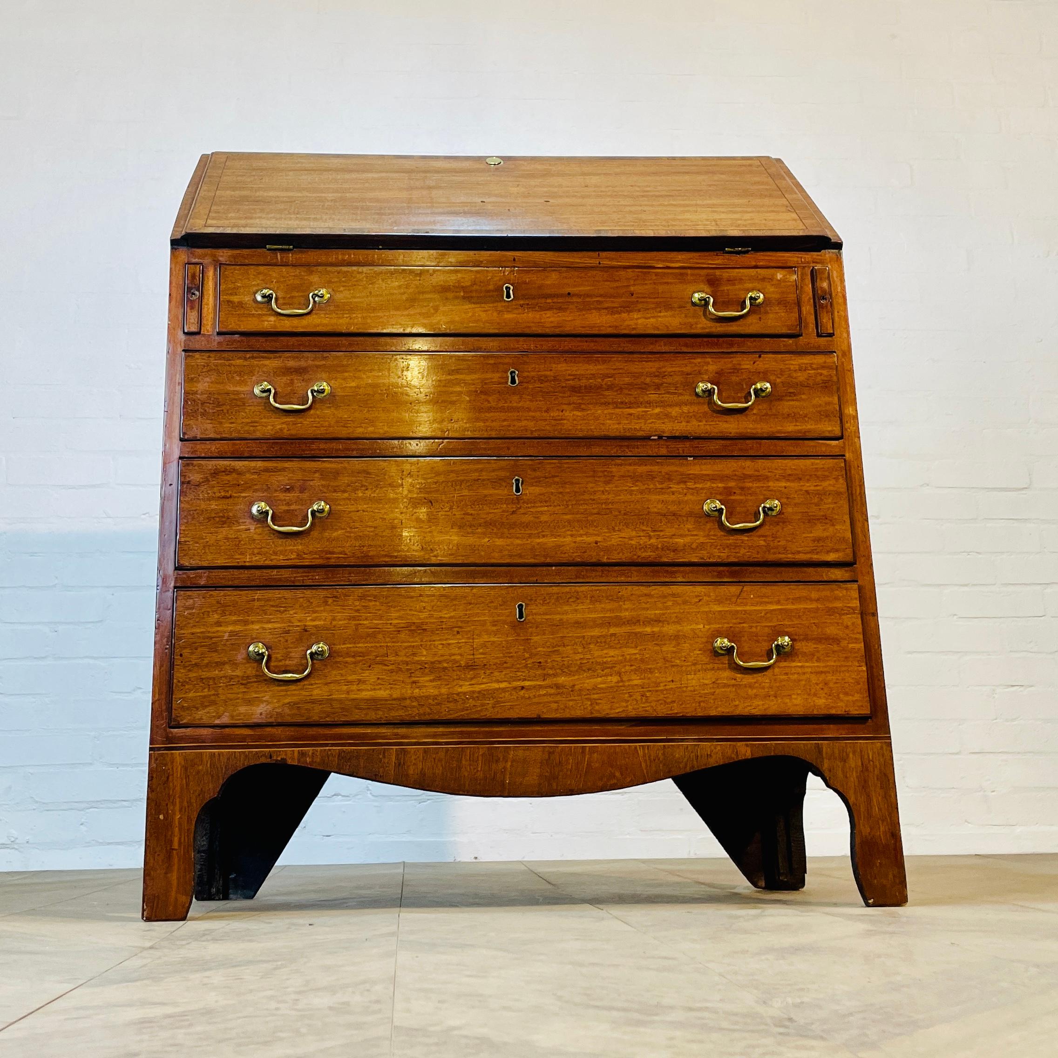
Q1. Is the top drawer at (510, 298) out past 1 m from the camera?
A1. yes

Q2. How far does the wooden slant lid lie from the point of view of this shot? Roughly is fine.
A2. I'd say 2.3 m.

Q3. Report the depth value at the bottom drawer at (515, 653). Roughly is fine.
A3. 2.1 m.

Q4. What distance separates the mahogany bureau at (508, 503) from the wooden slant lid at (500, 201)? Roughly is fine.
A4. Approximately 0.5 m.

Q5. Could you tell me how far apart the top drawer at (510, 298) and the bottom drawer at (515, 653) really are? Roughly is fine.
A5. Around 0.5 m, point to point.

Q6. At what distance from the camera does the mahogany bureau appear? Roughly is fine.
A6. About 2.1 m from the camera.

Q7. Tell me the distance between the camera and pixel (519, 431). Roughly is fine.
A7. The depth is 2.1 m.

Q8. Find the depth of pixel (376, 749). Roughly is fine.
A8. Its depth is about 2.0 m.

